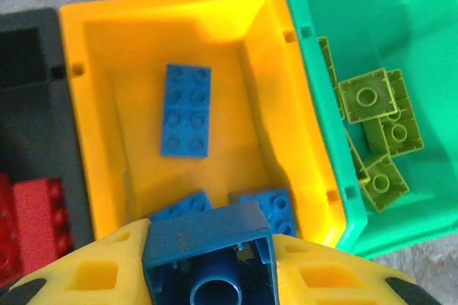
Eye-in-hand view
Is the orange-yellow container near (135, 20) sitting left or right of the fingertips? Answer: left
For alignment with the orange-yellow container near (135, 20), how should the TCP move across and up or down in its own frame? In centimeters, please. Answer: left: 4.2, up: 5.4
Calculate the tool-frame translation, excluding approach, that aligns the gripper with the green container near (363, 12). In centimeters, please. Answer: right: 10.3, up: 5.4
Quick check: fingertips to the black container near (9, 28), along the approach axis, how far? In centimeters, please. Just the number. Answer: 8.7
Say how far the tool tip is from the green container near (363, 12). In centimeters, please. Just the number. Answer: 19.7
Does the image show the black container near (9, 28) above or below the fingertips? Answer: above
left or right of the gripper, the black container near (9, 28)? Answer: left
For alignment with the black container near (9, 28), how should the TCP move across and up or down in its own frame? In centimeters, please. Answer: left: 10.1, up: 5.2
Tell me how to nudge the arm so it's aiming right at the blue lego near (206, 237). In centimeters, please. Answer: left: 0.2, up: 1.8
